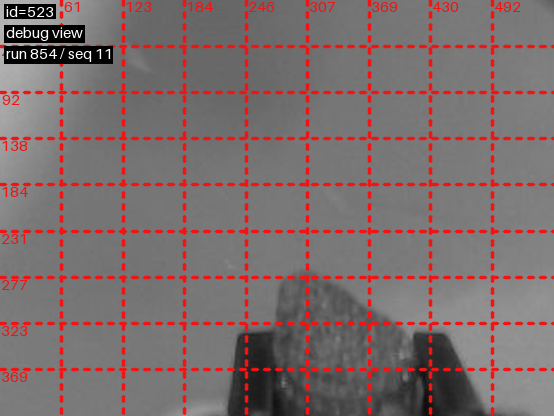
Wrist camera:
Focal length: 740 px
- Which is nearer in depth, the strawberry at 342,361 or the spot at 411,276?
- The strawberry at 342,361
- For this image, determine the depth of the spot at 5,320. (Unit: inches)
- 9.1 in
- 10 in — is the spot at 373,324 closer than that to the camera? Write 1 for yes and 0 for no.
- 1
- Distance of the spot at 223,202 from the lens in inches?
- 8.0 in
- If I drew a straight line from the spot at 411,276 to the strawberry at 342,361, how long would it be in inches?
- 3.0 in
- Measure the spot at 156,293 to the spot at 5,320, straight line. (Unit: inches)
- 2.0 in
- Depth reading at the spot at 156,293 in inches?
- 8.6 in
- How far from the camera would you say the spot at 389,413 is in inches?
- 5.2 in
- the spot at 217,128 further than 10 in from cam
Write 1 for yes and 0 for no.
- 0
